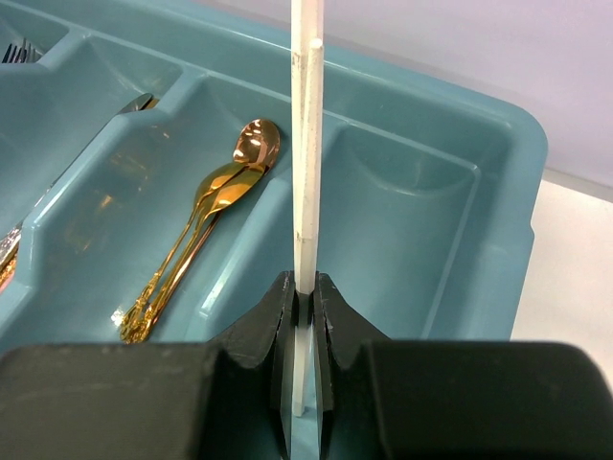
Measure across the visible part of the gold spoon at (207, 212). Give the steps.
Actual size ≈ 19.3 cm
Endpoints: (119, 333), (273, 124)
Size in the image = sqrt((273 - 119)^2 + (333 - 124)^2) = 260 px
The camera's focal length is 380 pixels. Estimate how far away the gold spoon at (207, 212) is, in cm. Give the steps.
Distance = focal length * actual size / size in the image = 380 * 19.3 / 260 = 28.2 cm
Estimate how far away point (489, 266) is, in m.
0.189
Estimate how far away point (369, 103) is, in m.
0.259
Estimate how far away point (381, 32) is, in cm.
27.9
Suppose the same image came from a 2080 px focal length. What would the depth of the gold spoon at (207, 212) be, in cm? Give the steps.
Distance = focal length * actual size / size in the image = 2080 * 19.3 / 260 = 154.4 cm
